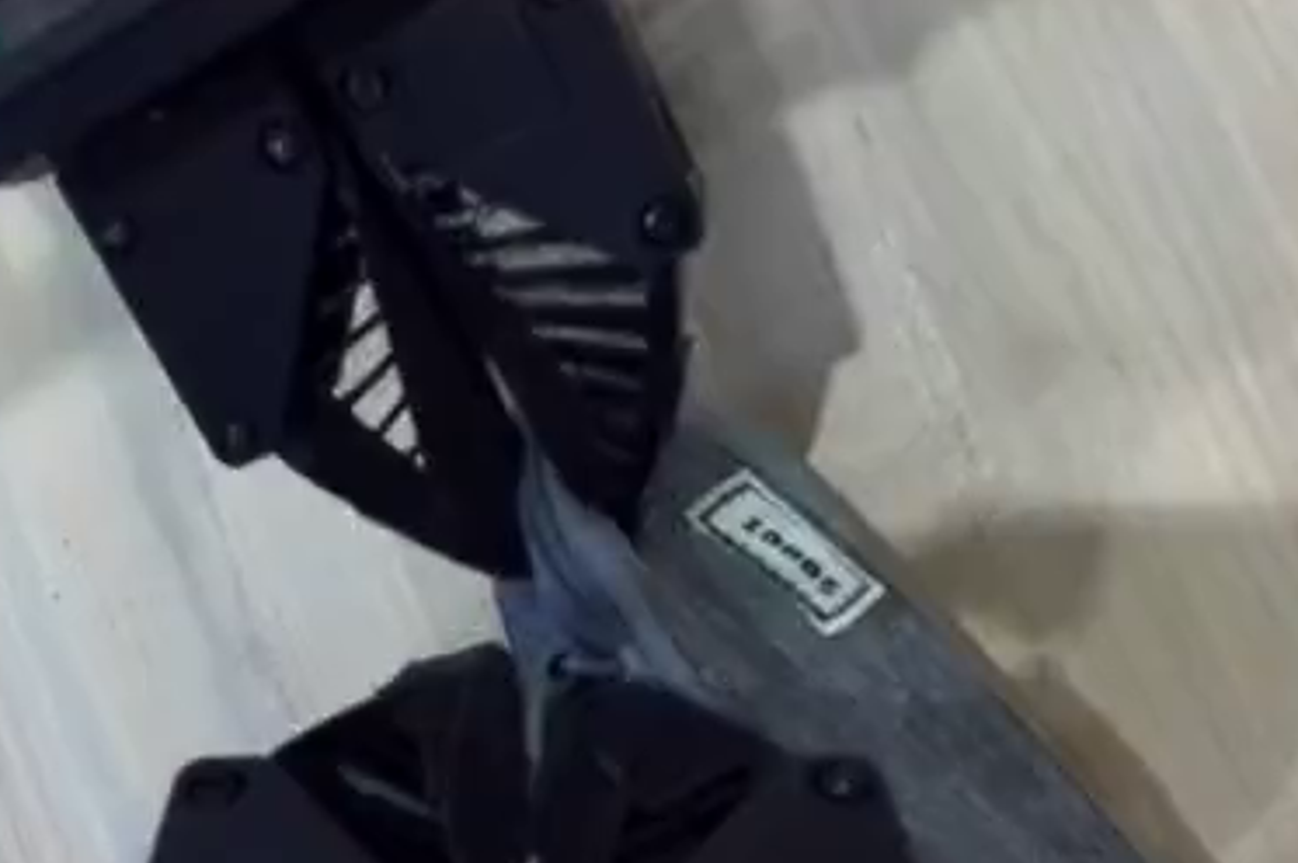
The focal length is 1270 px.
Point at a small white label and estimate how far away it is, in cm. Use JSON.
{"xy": [739, 509], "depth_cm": 24.5}
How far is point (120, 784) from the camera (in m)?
0.357
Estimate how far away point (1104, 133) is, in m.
0.257
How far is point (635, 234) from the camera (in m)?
0.182
